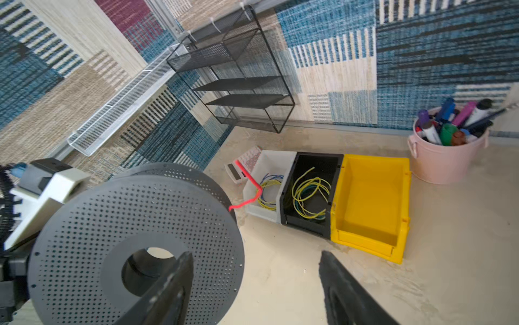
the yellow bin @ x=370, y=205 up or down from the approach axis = down
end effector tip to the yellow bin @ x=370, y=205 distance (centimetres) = 41.3
